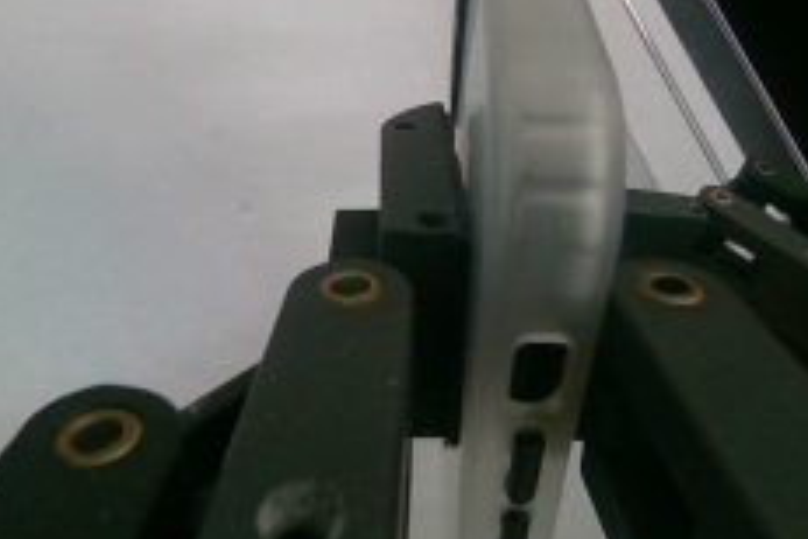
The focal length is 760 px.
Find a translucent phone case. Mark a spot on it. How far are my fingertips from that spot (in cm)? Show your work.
Where the fingertips would meet: pixel (452, 174), depth ≈ 11.2 cm
Translucent phone case: pixel (540, 134), depth ≈ 7.2 cm
Ahead = object depth - fingertip depth = 7.2 - 11.2 = -4.0 cm
Right of the fingertips ≈ 0.5 cm
Down from the fingertips ≈ -0.4 cm
Distance = √(ahead² + right² + down²) = √((-4.0)² + 0.5² + (-0.4)²) = 4.1 cm
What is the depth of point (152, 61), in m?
0.242
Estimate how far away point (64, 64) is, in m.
0.222
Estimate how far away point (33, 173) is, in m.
0.202
